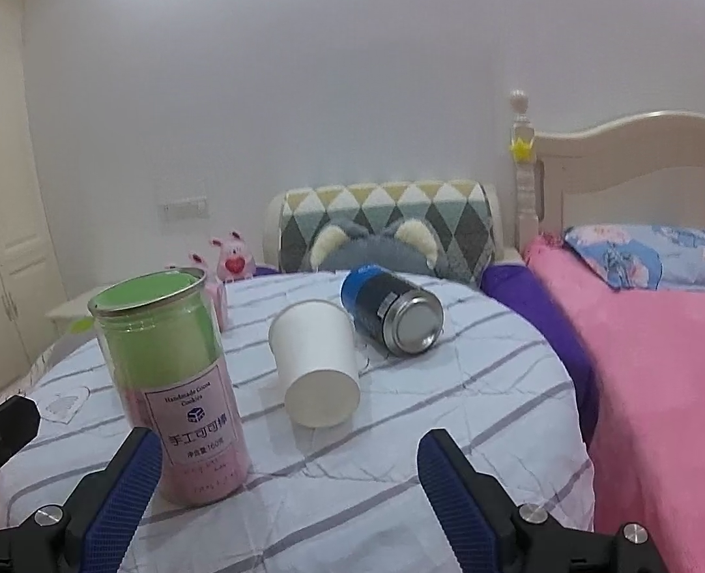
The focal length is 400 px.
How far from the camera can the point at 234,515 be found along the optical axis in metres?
0.191

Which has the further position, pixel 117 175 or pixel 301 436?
pixel 117 175

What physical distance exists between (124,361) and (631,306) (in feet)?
3.116

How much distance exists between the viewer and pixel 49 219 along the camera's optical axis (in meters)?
1.681

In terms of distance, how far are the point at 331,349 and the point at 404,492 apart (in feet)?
0.361

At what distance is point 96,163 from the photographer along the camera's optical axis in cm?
151.9

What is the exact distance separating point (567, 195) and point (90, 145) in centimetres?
195.2

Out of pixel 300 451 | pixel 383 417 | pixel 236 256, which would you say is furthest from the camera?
pixel 236 256

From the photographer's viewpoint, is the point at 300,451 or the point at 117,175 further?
the point at 117,175

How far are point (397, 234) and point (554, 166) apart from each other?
606 millimetres

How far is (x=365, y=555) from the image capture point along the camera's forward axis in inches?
6.41

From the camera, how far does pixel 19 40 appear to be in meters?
1.324

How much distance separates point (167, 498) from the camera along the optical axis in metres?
0.201

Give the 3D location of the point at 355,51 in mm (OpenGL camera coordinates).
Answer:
(40, 794, -1194)

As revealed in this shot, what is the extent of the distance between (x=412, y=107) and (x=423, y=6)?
37.6cm

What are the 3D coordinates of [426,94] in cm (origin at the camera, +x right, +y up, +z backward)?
(26.0, 62.8, -120.6)

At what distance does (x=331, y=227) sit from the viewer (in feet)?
3.777

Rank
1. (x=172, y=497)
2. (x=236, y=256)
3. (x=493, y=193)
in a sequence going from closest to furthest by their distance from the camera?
(x=172, y=497), (x=236, y=256), (x=493, y=193)

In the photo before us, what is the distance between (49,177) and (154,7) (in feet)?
3.391

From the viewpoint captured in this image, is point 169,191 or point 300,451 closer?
point 300,451

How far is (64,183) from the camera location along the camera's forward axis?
1591 millimetres

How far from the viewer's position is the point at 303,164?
137.0cm

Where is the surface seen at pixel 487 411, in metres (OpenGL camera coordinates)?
(0.099, -0.085, -0.267)
